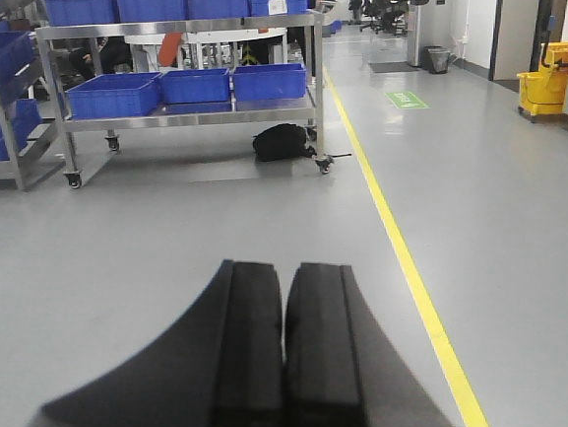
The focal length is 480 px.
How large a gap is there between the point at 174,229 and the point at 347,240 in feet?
2.530

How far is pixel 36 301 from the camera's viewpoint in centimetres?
174.7

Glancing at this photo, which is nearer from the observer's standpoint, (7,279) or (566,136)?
(7,279)

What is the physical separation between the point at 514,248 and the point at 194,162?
1.820 metres

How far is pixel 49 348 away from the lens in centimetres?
152.5

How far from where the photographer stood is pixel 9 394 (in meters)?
1.362

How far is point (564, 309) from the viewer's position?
160.6cm

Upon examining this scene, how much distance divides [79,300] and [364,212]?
4.118ft

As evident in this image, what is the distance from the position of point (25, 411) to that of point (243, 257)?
90.1 cm

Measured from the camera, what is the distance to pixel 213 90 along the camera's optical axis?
9.121 feet

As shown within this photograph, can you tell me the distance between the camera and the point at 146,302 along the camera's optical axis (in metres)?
1.715

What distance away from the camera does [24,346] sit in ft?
5.037

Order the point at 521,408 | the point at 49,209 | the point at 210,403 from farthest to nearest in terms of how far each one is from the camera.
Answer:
the point at 49,209
the point at 521,408
the point at 210,403

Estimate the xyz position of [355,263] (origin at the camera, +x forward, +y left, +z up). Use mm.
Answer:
(1888, -275, -192)

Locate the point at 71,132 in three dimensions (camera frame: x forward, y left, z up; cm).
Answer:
(261.0, 115.1, 43.8)

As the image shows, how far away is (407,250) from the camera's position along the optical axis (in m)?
1.951

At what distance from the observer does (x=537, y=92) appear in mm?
3344

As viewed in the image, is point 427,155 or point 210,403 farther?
point 427,155

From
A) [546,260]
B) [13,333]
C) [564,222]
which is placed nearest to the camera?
[13,333]

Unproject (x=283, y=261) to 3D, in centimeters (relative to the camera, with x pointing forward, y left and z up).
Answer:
(191.1, 0.4, -18.8)

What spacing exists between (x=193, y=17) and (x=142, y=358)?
261.7 centimetres

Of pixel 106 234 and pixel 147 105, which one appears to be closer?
pixel 106 234

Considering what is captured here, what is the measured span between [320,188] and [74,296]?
1.277 meters
